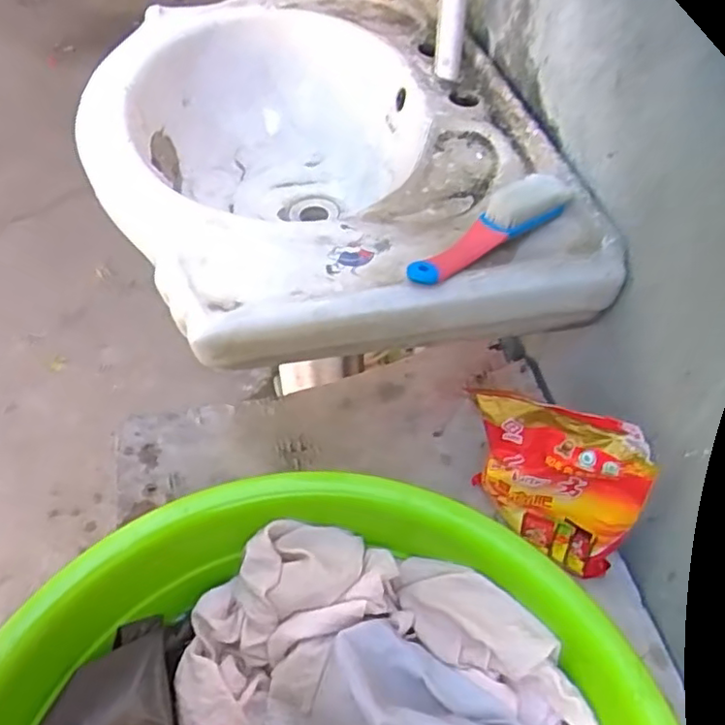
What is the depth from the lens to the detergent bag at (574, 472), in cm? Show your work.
Edges: (571, 409), (571, 574)
Actual size across the line of sight ≈ 13.5 cm
Size in pixels = 574 - 409 = 165 px
Focal length ≈ 640 px
Distance = focal length × actual size / size in pixels = 640 × 13.5 / 165 = 52.4 cm
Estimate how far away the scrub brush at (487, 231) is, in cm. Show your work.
Edges: (406, 277), (569, 186)
Actual size across the line of sight ≈ 14.1 cm
Size in pixels = √((569 - 406)² + (277 - 186)²) = 187 px
Distance = focal length × actual size / size in pixels = 640 × 14.1 / 187 = 48.3 cm
